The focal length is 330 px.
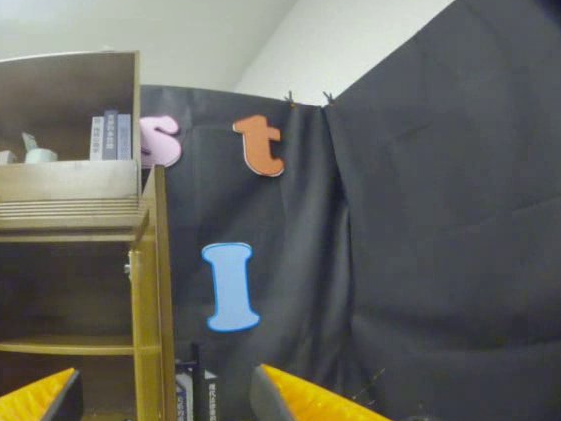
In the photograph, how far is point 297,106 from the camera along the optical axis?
1.61 m

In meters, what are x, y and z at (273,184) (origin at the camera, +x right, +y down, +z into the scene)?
(-0.028, -0.124, 1.372)

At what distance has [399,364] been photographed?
1013mm

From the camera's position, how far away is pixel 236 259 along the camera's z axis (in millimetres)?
1180

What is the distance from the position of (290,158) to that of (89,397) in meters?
1.30

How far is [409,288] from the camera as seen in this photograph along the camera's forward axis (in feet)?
3.58

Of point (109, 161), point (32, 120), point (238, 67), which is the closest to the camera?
point (109, 161)

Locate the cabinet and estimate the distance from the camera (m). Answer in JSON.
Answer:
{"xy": [24, 204], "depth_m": 0.438}

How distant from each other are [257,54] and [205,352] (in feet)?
8.51

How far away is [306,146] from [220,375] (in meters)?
1.19

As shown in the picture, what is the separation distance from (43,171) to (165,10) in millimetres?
2099

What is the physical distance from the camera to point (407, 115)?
1203 millimetres

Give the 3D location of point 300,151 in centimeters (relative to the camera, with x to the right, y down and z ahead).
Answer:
(10.8, -30.7, 148.1)

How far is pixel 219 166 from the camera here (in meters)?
1.29

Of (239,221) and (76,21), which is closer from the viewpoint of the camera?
(239,221)

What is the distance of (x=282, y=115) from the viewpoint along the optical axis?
1.56 meters

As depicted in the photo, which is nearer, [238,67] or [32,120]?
[32,120]

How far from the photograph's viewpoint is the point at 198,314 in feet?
3.46
